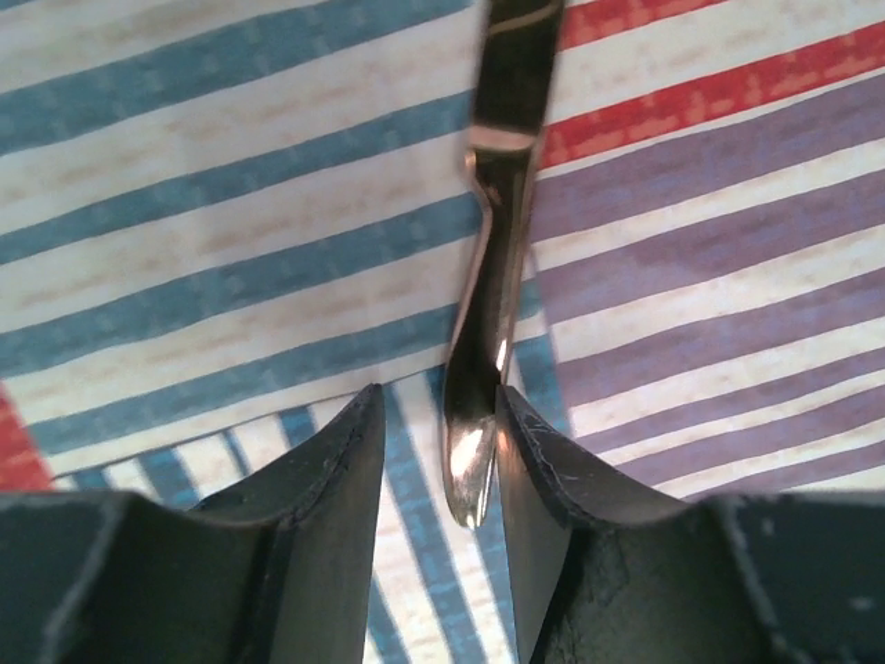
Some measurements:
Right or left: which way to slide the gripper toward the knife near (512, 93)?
Right
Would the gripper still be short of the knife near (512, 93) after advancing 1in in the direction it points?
Yes
